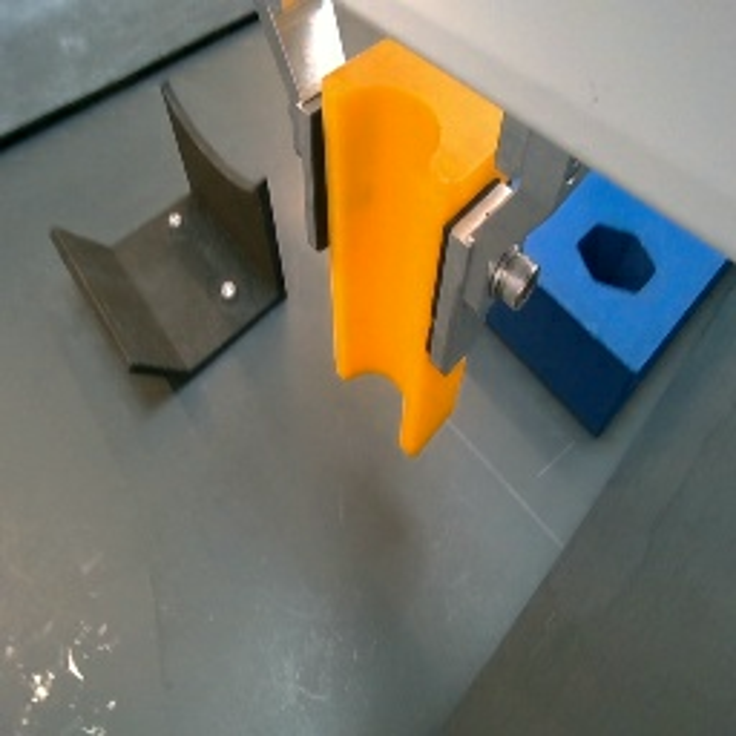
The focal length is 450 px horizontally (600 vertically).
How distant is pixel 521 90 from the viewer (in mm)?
74

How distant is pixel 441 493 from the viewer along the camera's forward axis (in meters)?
0.25

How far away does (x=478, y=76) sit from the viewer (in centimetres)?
7.7

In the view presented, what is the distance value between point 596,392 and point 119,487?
272 millimetres

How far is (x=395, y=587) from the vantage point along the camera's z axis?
0.23 m

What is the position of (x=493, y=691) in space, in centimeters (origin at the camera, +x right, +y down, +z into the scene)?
(5.7, 10.3, 19.1)

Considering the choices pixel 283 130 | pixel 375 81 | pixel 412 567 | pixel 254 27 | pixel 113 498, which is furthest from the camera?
pixel 254 27

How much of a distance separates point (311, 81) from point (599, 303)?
0.18 m

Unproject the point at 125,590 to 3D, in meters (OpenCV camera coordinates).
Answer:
(-0.121, 0.085, 0.230)

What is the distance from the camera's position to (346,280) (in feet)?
0.55

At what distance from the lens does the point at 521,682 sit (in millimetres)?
186

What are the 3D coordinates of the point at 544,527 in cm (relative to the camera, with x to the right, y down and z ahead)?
(9.9, 6.3, 24.0)

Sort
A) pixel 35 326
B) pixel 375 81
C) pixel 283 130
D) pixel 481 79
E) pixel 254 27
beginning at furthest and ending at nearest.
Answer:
pixel 254 27 > pixel 283 130 > pixel 35 326 > pixel 375 81 > pixel 481 79

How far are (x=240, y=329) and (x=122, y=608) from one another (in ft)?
0.45

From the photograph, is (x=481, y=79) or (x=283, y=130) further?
(x=283, y=130)

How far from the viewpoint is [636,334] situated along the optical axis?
23.2 centimetres

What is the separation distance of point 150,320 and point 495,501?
0.23m

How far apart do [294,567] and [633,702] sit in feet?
0.50

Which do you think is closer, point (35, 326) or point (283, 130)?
point (35, 326)

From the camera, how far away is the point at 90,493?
25.4 centimetres

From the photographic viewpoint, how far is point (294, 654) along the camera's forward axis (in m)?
0.21

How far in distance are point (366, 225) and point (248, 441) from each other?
14.7 cm

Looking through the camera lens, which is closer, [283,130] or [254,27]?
[283,130]
